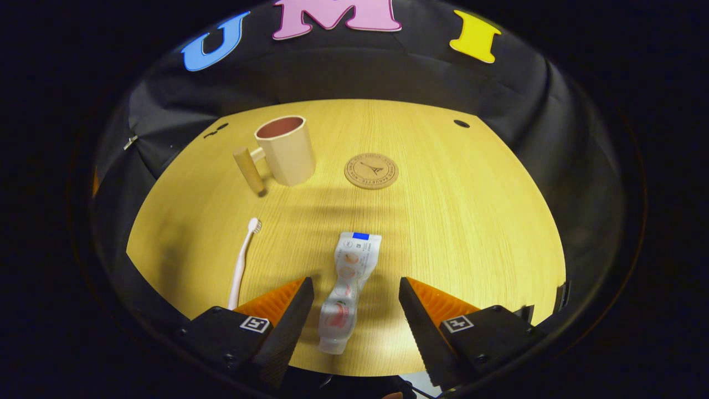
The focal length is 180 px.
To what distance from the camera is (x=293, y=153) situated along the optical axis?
0.23 m

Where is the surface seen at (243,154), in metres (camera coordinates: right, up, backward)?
(-0.140, 0.070, -0.183)

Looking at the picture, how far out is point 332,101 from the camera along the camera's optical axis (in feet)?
1.67

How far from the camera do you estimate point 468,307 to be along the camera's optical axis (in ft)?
0.25

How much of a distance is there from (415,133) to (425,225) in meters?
0.26

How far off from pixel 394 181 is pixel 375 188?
3.4 centimetres

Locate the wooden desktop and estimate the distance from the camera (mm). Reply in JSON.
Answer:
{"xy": [471, 221], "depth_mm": 221}

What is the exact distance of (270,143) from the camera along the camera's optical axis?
0.20m

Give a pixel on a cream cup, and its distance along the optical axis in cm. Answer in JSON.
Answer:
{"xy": [283, 148], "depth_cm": 21.4}

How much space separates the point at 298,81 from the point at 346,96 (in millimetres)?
180

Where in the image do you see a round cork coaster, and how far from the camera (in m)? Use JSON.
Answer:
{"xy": [371, 170], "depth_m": 0.286}

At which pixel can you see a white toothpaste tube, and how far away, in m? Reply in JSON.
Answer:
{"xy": [348, 288], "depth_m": 0.154}

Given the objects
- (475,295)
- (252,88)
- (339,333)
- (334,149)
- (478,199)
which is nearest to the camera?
(339,333)

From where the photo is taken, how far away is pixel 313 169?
28.7cm

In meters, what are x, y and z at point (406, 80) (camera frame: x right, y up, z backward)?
(0.162, 0.440, -0.413)

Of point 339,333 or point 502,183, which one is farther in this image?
point 502,183

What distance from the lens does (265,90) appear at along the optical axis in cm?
45.4

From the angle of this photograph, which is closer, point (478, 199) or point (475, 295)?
point (475, 295)

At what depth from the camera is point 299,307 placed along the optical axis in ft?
0.33

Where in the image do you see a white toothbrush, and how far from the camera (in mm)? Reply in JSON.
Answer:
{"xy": [241, 266], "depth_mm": 181}

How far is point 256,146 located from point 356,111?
295 millimetres

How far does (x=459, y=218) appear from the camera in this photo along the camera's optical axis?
22.6 cm
